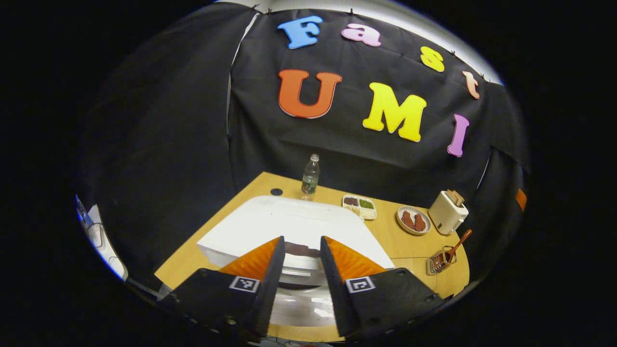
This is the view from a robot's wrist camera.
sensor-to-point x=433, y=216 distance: 22.2 inches
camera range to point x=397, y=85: 22.0 inches
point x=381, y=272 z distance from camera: 2.9 inches
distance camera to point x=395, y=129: 26.4 inches
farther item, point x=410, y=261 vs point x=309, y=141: point x=309, y=141
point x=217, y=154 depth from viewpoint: 30.1 inches
